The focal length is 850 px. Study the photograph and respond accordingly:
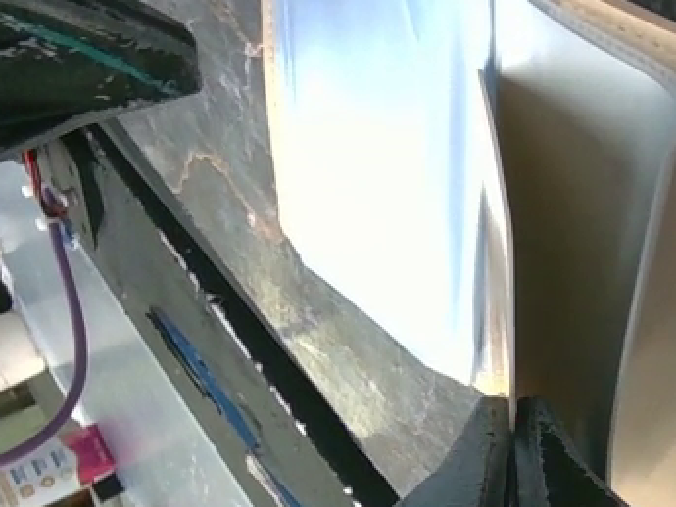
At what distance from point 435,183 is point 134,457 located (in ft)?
1.97

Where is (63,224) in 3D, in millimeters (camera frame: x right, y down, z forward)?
(-161, -16, 562)

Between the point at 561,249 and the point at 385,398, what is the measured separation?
0.400ft

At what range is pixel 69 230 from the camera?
566mm

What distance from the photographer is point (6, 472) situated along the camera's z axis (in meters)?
0.81

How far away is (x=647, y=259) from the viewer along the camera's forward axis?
0.415ft

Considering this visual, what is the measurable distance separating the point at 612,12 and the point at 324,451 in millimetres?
232

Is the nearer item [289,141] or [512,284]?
[512,284]

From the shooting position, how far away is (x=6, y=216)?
798 mm

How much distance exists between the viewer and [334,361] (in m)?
0.28

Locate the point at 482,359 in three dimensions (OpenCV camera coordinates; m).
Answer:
(0.032, 0.023, 0.183)

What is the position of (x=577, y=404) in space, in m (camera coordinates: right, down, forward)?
(0.043, 0.027, 0.148)

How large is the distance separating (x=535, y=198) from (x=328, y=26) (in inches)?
2.52

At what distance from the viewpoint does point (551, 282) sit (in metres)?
0.15

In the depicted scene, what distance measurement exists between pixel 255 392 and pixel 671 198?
267mm

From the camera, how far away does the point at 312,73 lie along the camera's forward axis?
19.6 cm

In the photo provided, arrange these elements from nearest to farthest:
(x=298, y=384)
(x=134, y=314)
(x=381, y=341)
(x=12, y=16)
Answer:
(x=12, y=16), (x=381, y=341), (x=298, y=384), (x=134, y=314)

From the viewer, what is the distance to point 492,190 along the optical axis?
0.505ft

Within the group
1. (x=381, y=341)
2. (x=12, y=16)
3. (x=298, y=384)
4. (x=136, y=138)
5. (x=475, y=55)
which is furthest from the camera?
(x=136, y=138)

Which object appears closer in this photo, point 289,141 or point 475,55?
point 475,55

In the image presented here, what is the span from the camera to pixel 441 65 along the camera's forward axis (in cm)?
15.7

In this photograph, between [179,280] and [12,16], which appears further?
[179,280]

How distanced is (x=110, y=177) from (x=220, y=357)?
0.349ft
